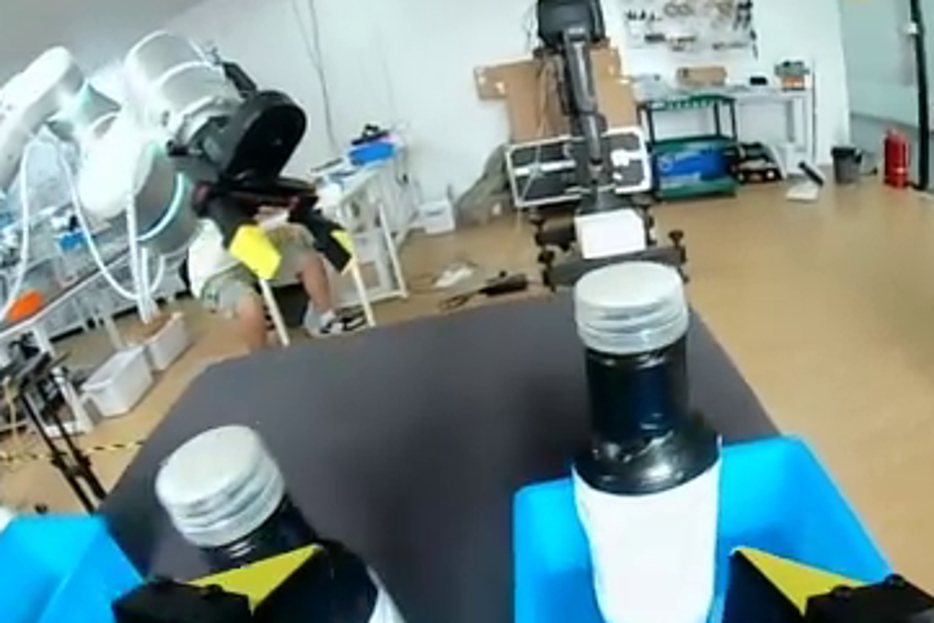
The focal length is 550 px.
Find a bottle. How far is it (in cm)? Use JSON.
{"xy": [648, 471], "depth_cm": 20.7}
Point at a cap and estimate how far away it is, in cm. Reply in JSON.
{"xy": [223, 479], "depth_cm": 13.6}
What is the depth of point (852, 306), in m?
2.072
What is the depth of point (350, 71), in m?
3.581
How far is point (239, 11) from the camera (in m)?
3.202
